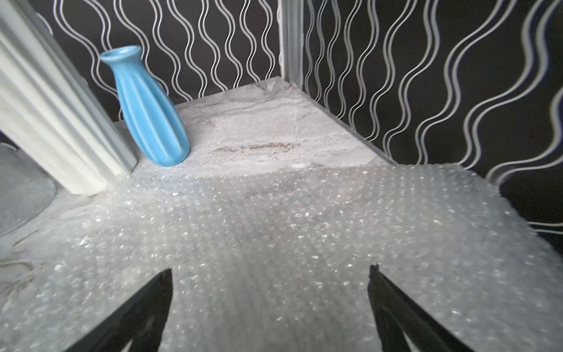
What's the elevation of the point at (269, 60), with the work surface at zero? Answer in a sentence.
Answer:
Measured up from the work surface, the point at (269, 60) is at 0.023 m.
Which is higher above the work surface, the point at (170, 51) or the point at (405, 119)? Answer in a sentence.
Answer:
The one that's higher is the point at (170, 51).
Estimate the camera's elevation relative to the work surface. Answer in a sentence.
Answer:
The camera is 0.173 m above the work surface.
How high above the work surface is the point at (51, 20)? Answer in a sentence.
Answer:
Measured up from the work surface, the point at (51, 20) is at 0.141 m.
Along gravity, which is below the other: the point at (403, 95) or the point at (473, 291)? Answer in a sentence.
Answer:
Of the point at (403, 95) and the point at (473, 291), the point at (473, 291) is lower.
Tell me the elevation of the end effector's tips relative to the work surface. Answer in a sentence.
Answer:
The fingertips are 0.071 m off the work surface.
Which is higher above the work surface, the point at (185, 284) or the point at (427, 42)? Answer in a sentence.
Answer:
Of the point at (185, 284) and the point at (427, 42), the point at (427, 42) is higher.
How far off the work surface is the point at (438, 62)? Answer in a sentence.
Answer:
Relative to the work surface, the height of the point at (438, 62) is 0.092 m.
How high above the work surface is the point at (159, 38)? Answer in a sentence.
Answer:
Measured up from the work surface, the point at (159, 38) is at 0.097 m.
